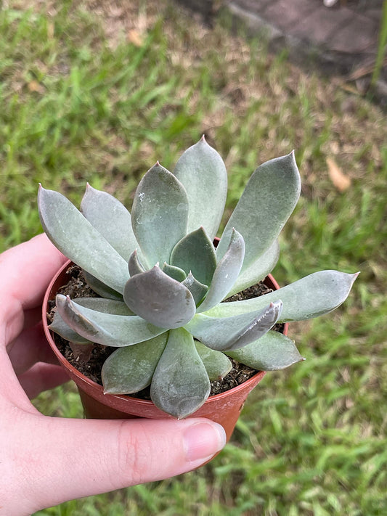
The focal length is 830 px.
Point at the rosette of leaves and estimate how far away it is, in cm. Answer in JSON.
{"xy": [184, 276], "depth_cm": 27.2}
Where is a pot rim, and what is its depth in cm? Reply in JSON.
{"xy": [99, 386], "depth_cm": 27.0}
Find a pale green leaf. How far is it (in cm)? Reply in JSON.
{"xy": [297, 297], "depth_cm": 27.3}
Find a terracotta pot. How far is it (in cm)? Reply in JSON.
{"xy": [147, 408], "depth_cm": 27.0}
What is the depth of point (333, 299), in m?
0.267
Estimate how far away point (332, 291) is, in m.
0.269
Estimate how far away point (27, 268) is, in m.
0.326
